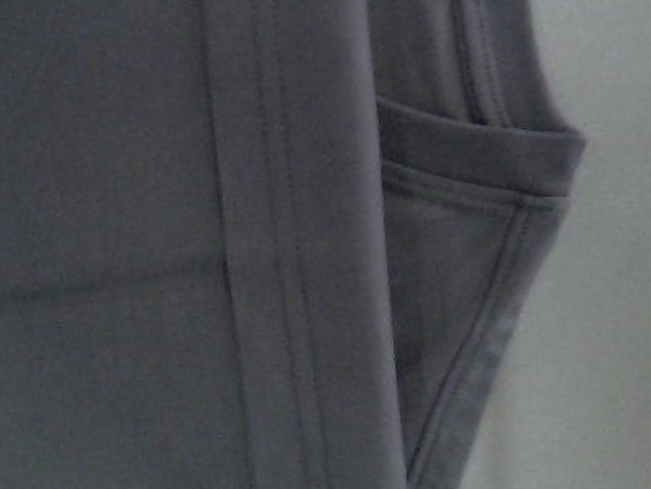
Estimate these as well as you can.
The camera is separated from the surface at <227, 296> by 218 mm.
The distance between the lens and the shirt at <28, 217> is 213 mm.
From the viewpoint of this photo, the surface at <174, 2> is 213 mm away.
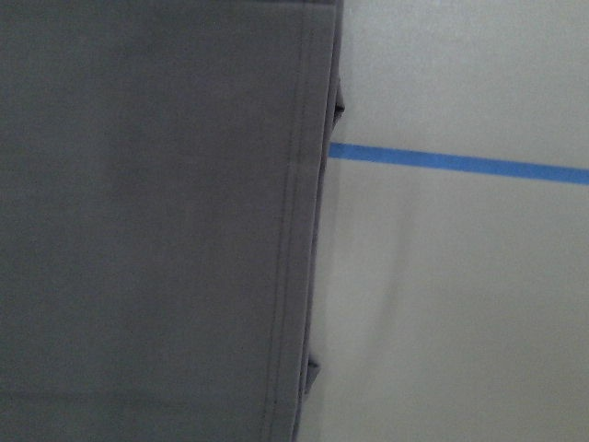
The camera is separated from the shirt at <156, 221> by 272 mm.
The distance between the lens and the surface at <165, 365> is 272 mm.
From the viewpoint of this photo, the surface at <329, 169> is 273 mm away.
